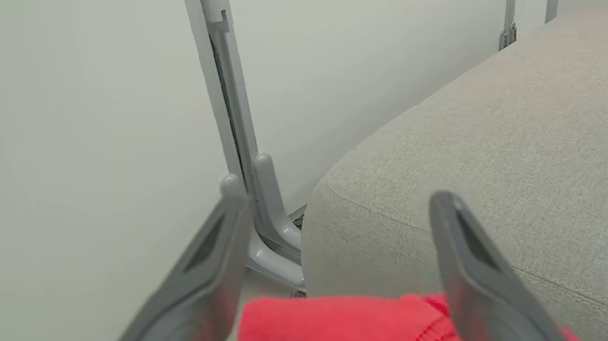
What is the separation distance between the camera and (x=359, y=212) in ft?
1.74

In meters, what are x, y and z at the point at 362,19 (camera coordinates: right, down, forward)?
(0.122, -0.314, 0.977)

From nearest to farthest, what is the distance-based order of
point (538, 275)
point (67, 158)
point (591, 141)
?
1. point (538, 275)
2. point (591, 141)
3. point (67, 158)

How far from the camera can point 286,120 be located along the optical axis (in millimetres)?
900

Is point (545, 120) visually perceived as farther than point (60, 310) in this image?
No

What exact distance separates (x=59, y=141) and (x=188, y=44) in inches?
8.80

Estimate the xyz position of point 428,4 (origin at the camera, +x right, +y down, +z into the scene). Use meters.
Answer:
(0.307, -0.411, 1.142)

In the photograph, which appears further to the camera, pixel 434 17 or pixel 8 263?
pixel 434 17

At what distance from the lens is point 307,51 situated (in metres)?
0.89

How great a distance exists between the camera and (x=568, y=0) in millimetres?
1344

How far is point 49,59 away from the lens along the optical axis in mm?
583

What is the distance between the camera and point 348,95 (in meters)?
1.01

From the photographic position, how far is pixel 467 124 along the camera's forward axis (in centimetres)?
59.4

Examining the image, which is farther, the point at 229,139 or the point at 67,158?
the point at 229,139

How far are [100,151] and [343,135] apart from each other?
20.83 inches

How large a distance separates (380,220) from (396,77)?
691mm

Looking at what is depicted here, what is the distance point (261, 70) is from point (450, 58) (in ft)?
2.27

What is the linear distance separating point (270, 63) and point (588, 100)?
50.5cm

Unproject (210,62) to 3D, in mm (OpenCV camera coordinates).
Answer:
(-141, -167, 750)

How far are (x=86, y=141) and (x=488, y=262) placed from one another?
642mm

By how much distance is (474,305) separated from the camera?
72 mm

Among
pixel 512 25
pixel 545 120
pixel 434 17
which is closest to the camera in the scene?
pixel 545 120

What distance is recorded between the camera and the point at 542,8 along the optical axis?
4.650ft
